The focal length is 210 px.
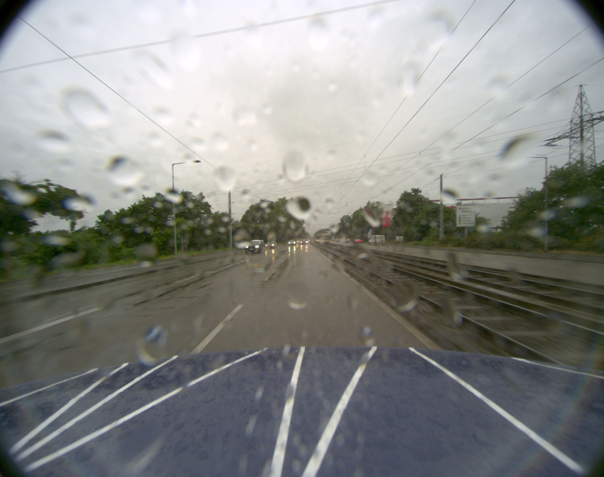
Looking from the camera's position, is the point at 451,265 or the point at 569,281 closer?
the point at 569,281

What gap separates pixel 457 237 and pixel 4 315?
46.8 metres

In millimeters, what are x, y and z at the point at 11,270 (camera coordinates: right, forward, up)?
(-11897, 8647, -1190)

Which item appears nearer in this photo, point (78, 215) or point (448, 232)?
point (78, 215)

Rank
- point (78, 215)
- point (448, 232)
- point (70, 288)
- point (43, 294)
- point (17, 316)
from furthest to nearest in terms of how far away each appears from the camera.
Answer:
1. point (448, 232)
2. point (78, 215)
3. point (70, 288)
4. point (43, 294)
5. point (17, 316)

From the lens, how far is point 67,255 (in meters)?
13.3

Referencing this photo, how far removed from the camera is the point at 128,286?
8.43 metres

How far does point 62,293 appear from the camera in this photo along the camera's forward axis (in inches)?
280

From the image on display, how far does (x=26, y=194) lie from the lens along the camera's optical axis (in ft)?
26.6

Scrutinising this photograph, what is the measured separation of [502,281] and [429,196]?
55911mm

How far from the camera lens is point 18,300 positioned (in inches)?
248

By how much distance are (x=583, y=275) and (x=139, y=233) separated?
35952 mm

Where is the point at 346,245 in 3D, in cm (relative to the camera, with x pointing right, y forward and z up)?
(879, 4312, -89)

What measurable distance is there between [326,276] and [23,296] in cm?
1012

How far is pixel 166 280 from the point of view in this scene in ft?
30.8

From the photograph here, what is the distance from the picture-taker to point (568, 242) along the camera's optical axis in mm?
21411

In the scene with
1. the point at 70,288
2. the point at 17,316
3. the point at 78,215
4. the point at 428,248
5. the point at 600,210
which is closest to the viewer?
the point at 17,316

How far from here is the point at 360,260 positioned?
1632 cm

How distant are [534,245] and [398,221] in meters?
39.6

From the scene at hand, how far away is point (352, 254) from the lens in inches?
867

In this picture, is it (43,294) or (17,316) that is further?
(43,294)

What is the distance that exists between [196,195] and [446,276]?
3330 cm

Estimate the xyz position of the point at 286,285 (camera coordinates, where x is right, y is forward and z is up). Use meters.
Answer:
(-0.61, 7.64, -1.62)
